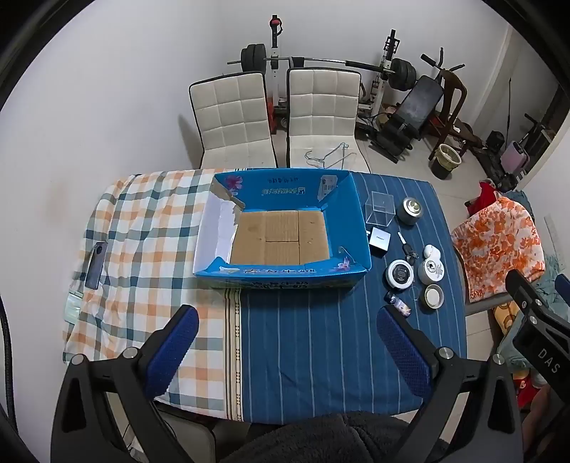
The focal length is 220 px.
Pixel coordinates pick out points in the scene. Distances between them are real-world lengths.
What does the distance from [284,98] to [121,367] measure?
240.0cm

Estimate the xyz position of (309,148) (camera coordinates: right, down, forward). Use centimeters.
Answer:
(13.0, -52.1, 113.6)

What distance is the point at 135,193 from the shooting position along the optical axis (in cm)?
60.9

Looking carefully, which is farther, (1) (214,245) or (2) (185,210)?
(2) (185,210)

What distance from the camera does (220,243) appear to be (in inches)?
20.33

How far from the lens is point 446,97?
1.231 m

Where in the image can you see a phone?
(96, 260)

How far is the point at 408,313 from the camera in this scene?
45.0 cm

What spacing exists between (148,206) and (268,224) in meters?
0.403

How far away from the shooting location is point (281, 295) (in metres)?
0.487

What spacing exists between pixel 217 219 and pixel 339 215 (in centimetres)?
29.7

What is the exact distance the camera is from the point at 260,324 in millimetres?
458

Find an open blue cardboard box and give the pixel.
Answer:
(281, 272)

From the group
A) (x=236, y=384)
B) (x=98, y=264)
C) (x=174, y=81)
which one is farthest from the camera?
(x=174, y=81)

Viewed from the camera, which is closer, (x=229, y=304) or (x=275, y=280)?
(x=275, y=280)

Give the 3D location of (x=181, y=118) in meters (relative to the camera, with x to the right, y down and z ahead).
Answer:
(-0.647, -0.760, 1.076)

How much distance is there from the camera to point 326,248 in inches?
20.87

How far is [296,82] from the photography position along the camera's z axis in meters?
0.914

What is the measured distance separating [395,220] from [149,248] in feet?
2.338
